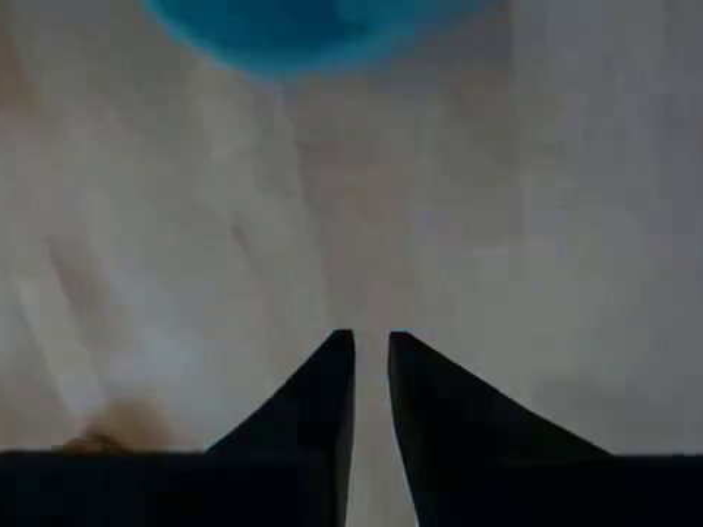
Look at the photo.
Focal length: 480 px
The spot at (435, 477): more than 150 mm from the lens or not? nope
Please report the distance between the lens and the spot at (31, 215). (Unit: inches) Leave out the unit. 10.4
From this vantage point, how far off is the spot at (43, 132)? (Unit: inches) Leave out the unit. 9.5
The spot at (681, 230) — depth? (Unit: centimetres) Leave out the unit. 16.6
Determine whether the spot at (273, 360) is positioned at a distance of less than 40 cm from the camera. yep
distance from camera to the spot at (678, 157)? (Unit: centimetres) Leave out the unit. 15.9
